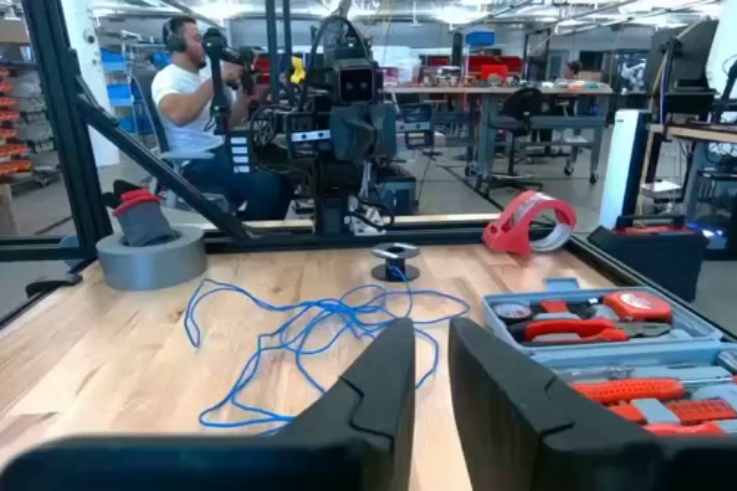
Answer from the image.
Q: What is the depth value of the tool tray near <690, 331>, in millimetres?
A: around 458mm
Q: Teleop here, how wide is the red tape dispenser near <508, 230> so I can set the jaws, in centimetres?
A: around 11.1cm
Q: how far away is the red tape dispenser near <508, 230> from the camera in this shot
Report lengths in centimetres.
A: around 73.4cm
